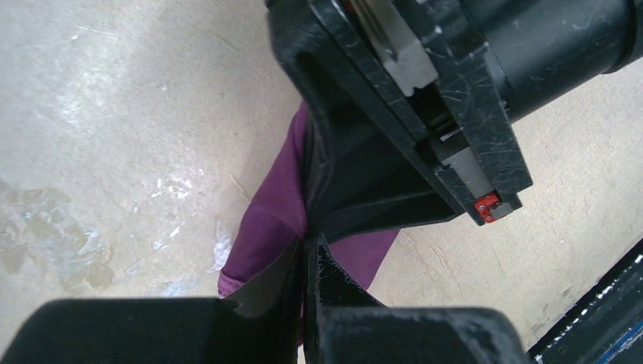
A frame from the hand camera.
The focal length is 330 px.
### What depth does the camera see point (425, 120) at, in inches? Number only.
3.5

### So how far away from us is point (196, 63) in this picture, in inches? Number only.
5.6

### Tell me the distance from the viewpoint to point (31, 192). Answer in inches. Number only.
5.7

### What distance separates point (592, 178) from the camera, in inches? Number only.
8.5

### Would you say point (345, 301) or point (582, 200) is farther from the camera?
point (582, 200)

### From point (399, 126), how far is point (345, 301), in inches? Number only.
1.8

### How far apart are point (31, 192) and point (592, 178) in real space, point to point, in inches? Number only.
12.6

